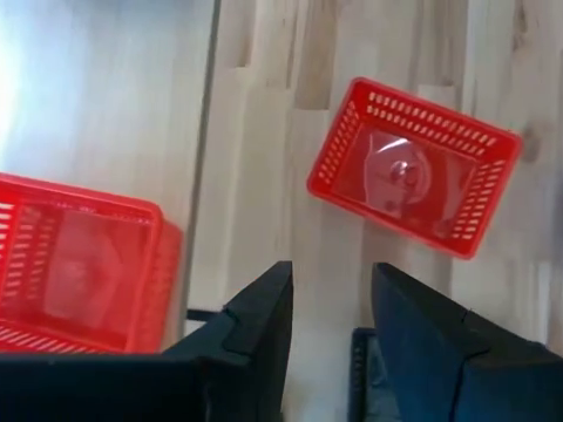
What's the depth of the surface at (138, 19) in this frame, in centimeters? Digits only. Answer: 28.0
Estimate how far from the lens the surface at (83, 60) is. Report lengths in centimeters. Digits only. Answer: 28.6
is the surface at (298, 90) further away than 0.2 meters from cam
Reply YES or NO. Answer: YES
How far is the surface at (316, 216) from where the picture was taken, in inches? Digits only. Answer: 15.4
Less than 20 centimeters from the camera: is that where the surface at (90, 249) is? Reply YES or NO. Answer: NO
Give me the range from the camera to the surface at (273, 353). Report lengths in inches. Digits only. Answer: 2.7
